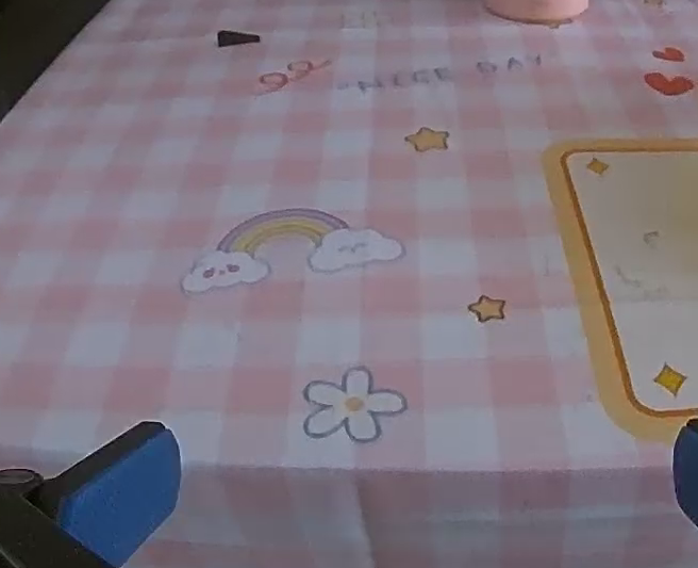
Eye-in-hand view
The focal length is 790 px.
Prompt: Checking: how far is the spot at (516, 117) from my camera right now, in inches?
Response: 18.2 inches

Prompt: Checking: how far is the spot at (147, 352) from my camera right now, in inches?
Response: 13.3 inches

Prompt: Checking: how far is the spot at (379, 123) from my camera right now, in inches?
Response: 18.3 inches

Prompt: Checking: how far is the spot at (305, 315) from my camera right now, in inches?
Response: 13.7 inches

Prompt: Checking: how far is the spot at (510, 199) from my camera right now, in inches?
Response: 15.8 inches

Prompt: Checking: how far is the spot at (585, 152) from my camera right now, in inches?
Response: 16.9 inches

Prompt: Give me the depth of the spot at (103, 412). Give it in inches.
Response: 12.4 inches

